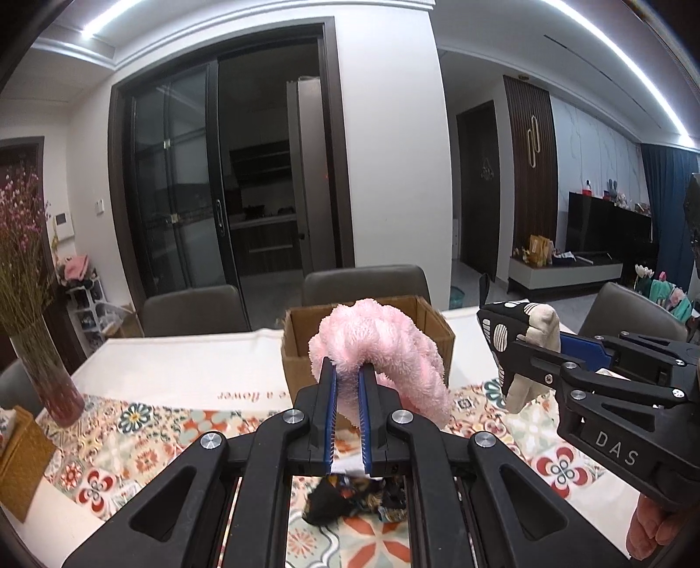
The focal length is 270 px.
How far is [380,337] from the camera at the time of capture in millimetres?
118

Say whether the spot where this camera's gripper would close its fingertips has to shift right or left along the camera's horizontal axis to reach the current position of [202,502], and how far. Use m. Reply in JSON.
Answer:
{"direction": "left", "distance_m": 0.032}

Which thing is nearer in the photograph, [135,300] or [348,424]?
[348,424]

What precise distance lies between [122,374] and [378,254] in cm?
131.5

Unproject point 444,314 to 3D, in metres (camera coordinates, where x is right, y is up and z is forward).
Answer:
(0.265, -0.047, 0.697)

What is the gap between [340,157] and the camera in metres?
1.261

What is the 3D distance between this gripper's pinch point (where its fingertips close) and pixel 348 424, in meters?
0.291

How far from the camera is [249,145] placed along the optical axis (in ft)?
9.556

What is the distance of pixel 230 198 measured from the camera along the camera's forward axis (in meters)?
3.278

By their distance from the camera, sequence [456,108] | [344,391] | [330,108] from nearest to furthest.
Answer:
[344,391], [330,108], [456,108]

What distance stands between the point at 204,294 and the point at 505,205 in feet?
9.037

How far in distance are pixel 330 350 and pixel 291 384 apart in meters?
0.235

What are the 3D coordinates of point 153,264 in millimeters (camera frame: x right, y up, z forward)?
(-1329, 228, 1494)

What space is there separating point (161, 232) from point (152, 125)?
0.748m

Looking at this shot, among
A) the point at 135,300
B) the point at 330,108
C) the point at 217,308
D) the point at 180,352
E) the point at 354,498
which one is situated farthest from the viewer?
the point at 135,300

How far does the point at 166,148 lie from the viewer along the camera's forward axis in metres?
1.199

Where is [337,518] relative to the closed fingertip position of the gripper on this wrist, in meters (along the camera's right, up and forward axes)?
(-0.011, -0.231, 0.112)

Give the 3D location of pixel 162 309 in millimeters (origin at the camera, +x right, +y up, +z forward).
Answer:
(-574, -37, 695)

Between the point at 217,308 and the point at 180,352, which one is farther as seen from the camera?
the point at 217,308

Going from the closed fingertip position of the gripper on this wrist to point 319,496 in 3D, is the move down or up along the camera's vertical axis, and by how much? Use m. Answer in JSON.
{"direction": "down", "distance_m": 0.181}

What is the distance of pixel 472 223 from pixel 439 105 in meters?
2.220

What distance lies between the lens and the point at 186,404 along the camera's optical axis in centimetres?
43.0

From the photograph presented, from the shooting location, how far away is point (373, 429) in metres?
0.073

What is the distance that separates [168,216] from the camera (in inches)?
54.23

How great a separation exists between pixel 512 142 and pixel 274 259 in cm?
305.6

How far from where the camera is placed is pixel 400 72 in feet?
3.512

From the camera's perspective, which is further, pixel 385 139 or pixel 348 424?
pixel 385 139
